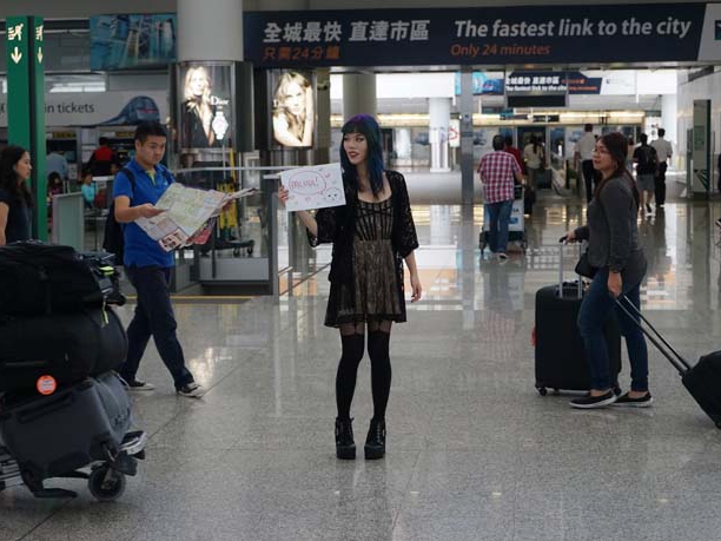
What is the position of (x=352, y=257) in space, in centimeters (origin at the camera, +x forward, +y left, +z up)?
(603, 4, 6)

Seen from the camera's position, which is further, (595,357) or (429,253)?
(429,253)

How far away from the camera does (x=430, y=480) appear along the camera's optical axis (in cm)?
579

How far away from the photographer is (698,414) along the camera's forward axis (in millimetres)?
7143

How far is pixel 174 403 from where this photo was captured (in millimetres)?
7655

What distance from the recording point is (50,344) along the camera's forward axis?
516 centimetres

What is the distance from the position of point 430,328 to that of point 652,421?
3.66 m

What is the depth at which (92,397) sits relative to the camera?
17.3 ft

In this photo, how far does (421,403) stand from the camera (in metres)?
7.49

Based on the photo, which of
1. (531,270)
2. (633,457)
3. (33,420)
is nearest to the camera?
(33,420)

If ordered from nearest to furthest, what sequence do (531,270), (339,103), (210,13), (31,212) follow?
(31,212) < (531,270) < (210,13) < (339,103)

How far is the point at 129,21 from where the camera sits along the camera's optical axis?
84.2 ft

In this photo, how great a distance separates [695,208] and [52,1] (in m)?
14.1

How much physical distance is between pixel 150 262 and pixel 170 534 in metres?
2.66

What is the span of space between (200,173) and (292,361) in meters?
5.12

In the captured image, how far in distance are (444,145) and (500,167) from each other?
35.6 meters

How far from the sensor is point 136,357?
7961 millimetres

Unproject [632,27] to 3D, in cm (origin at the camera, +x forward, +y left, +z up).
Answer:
(2466, -514, 459)

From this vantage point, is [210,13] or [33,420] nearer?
[33,420]

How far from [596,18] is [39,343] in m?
21.0

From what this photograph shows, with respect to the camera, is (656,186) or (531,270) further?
(656,186)

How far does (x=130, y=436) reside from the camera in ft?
18.6

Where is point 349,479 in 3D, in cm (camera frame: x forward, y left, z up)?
(584, 5, -93)
